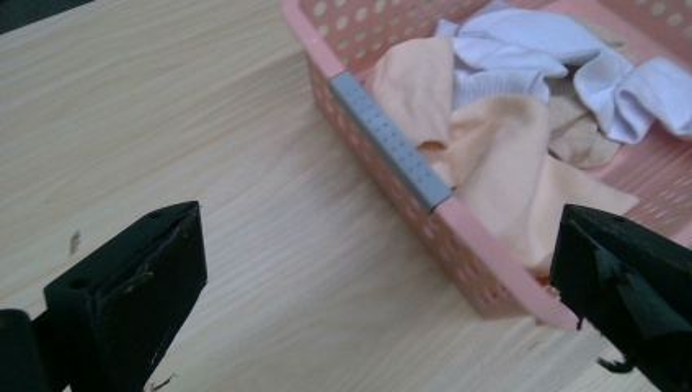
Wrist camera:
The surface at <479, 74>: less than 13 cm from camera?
No
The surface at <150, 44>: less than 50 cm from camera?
Yes
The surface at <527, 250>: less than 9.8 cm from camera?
No
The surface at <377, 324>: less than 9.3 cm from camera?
No
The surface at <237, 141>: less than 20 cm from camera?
No
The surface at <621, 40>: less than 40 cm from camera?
Yes
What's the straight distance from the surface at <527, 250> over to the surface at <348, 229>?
10.3 cm
